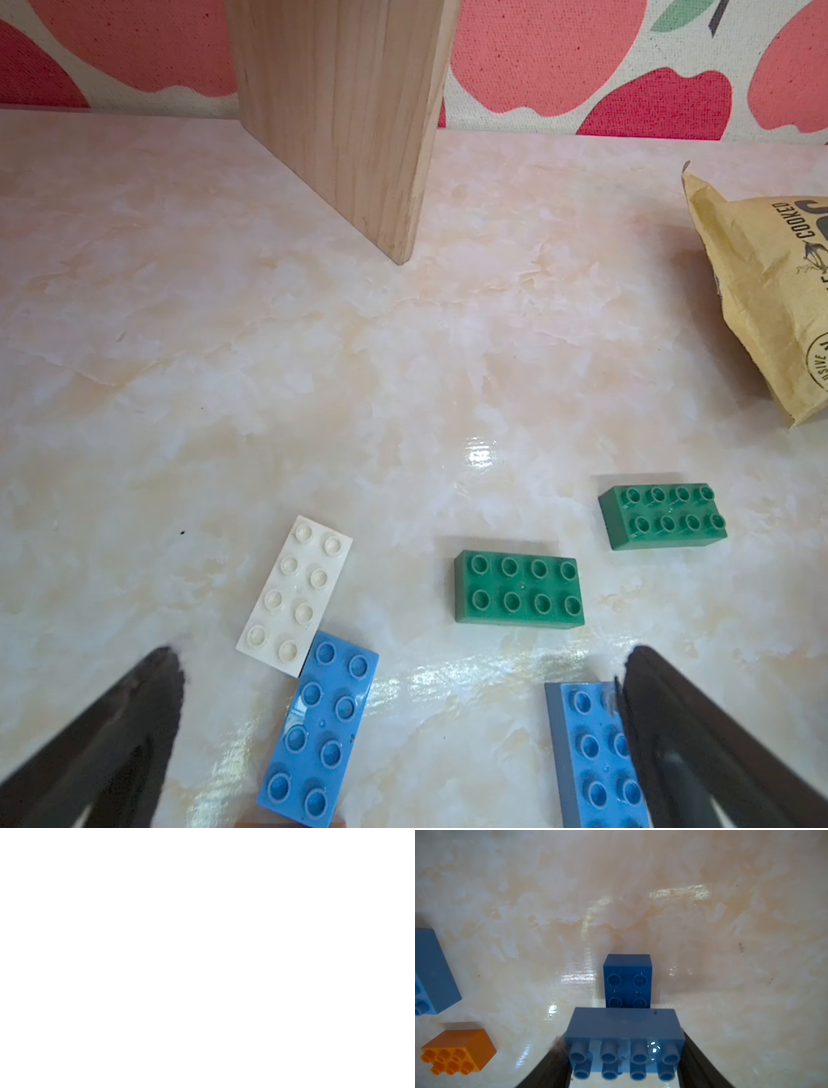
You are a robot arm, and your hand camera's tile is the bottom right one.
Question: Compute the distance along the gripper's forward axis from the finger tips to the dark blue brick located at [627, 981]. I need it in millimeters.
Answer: 15

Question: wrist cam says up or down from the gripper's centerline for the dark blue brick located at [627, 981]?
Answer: up

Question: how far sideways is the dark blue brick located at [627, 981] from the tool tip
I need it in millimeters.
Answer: 3 right

